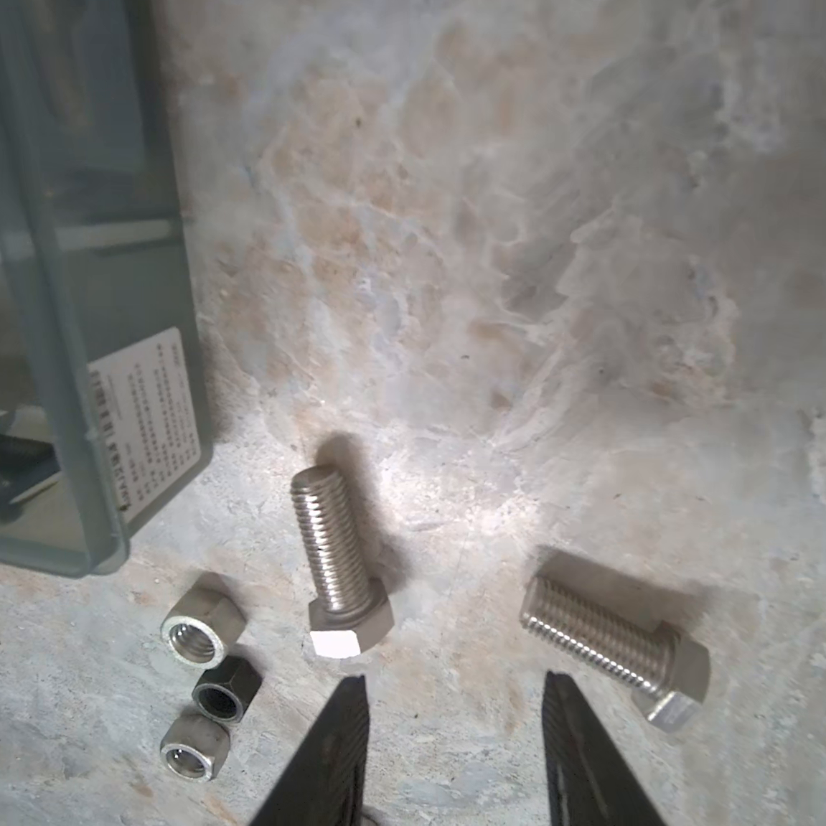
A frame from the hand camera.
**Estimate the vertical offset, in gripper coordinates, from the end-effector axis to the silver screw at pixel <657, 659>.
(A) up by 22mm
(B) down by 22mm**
B

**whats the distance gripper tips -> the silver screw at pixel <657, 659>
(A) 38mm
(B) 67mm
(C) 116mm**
B

